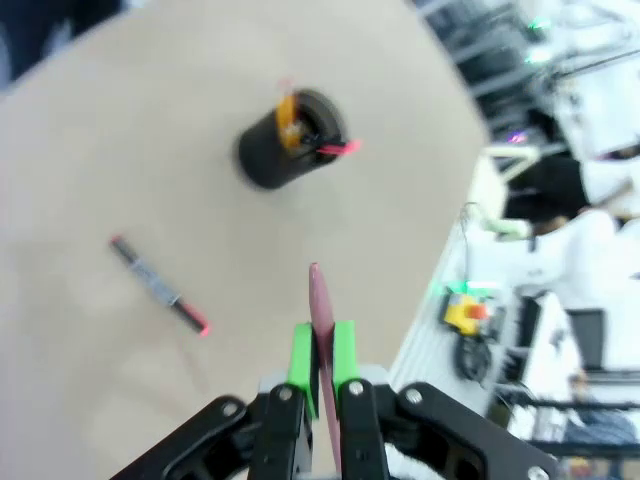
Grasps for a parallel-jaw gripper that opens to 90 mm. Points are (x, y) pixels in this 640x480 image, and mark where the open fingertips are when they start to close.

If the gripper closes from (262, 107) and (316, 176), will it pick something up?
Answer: Yes

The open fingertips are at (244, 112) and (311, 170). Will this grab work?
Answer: No

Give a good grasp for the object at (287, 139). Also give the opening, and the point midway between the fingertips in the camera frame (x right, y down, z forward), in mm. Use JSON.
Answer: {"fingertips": [[269, 101], [316, 175]], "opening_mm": 90, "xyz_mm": [-30, -109, 355]}

